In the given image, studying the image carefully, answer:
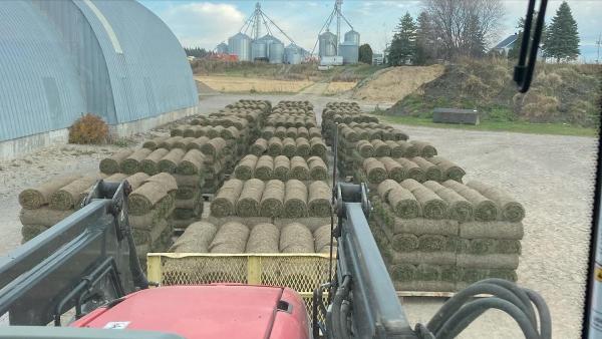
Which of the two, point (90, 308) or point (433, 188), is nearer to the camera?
point (90, 308)

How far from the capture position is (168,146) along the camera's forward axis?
13406 mm

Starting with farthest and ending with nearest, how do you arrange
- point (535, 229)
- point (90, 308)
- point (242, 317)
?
point (535, 229) → point (90, 308) → point (242, 317)

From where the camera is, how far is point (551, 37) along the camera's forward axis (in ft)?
9.95

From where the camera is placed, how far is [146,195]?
28.8 ft

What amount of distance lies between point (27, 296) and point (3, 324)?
1.11ft

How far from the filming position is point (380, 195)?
9.66 metres

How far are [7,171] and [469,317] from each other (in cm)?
1821

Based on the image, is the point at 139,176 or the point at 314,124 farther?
the point at 314,124

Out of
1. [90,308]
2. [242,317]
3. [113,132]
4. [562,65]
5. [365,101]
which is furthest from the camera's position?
[365,101]

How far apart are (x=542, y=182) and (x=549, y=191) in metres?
1.54

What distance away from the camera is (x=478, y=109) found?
4269cm

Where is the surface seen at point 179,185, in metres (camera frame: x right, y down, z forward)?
(-2.72, 0.35, 11.63)

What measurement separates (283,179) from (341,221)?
23.4 ft

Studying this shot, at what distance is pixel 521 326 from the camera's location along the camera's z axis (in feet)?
6.34

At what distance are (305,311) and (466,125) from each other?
3544 cm

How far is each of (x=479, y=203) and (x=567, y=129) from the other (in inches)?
1226

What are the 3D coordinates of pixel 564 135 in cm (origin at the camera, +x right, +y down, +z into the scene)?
(1632, -208, 3234)

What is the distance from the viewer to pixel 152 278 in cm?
610

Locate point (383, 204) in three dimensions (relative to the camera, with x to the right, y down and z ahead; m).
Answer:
(1.47, 0.62, 9.29)

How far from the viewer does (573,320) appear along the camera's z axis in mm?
7457

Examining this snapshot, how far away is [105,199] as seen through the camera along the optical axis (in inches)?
179

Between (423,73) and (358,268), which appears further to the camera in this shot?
(423,73)
